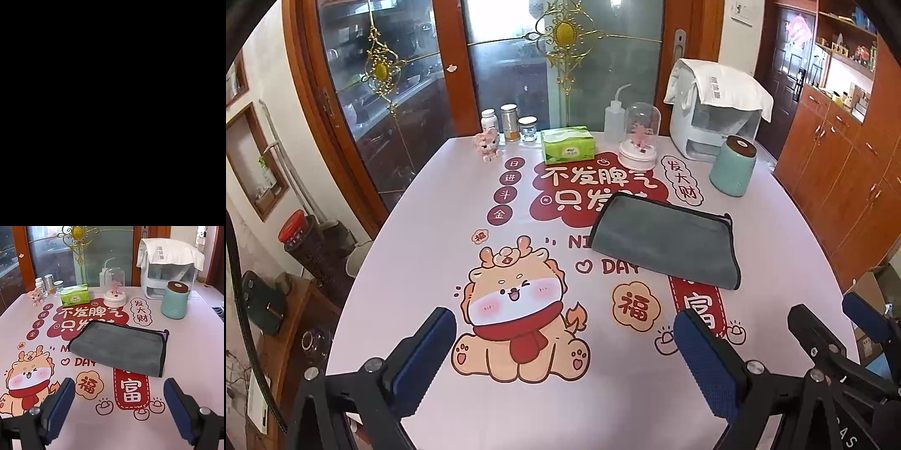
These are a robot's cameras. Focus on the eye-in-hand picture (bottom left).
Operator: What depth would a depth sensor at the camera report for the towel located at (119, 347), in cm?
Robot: 48.6
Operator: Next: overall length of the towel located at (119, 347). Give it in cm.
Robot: 30.4
